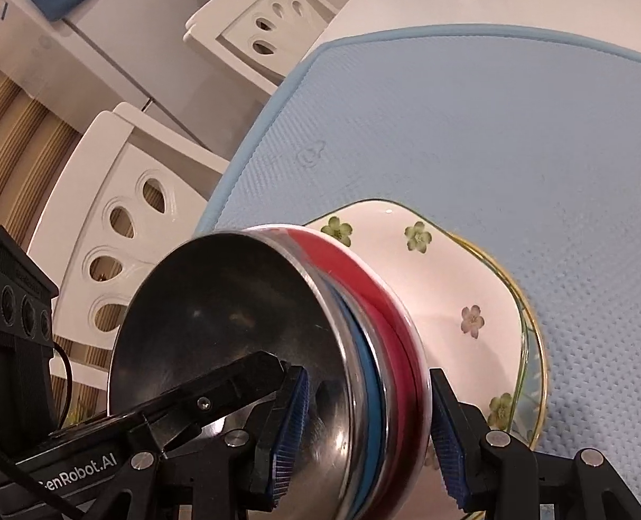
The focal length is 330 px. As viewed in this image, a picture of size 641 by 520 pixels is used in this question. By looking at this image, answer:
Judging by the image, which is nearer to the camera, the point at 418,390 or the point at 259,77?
the point at 418,390

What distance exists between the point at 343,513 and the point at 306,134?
0.328m

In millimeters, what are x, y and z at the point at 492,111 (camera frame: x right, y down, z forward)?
(144, -135, 234)

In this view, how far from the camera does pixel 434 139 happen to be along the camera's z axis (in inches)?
9.81

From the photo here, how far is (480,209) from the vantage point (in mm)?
205

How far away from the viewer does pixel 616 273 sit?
0.142m

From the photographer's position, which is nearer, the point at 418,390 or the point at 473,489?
the point at 473,489

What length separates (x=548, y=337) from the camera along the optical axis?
152 mm

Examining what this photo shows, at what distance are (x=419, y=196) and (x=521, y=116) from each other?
0.122m

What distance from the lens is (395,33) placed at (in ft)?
1.162

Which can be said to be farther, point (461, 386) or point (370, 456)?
point (461, 386)

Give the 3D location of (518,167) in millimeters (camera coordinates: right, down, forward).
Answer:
(144, -73, 204)

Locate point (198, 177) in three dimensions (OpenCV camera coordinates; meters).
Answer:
(-0.187, -0.128, 0.464)

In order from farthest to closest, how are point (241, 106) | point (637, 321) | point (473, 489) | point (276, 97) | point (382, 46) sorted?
1. point (241, 106)
2. point (276, 97)
3. point (382, 46)
4. point (637, 321)
5. point (473, 489)

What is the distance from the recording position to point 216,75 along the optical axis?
0.947 meters

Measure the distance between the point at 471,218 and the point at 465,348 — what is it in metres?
0.102

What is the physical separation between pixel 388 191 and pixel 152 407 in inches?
8.51

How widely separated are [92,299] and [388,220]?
14.44 inches

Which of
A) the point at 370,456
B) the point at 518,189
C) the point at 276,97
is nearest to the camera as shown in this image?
the point at 370,456

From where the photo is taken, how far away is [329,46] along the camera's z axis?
0.407 m

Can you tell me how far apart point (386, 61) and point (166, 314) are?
354 mm

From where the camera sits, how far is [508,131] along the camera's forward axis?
0.720 feet

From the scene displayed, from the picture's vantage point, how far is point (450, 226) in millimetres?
211
